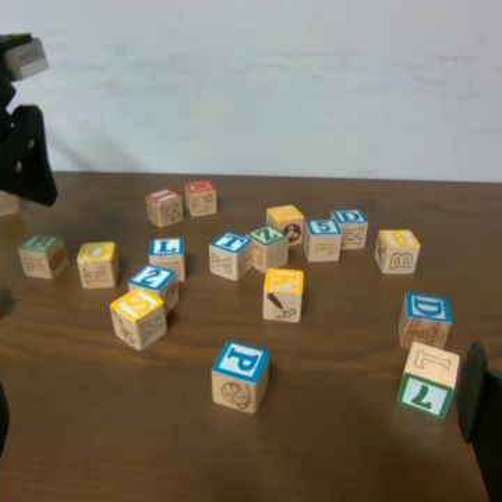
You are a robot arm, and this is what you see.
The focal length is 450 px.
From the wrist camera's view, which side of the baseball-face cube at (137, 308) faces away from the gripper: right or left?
Left.
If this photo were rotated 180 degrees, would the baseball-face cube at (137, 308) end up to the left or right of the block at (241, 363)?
Right.
